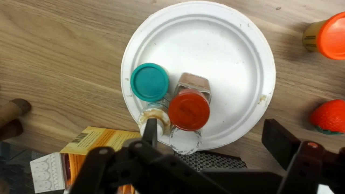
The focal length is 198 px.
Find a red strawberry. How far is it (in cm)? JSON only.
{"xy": [330, 116], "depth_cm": 25.9}
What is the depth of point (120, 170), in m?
0.110
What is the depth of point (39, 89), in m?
0.340
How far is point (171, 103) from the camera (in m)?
0.205
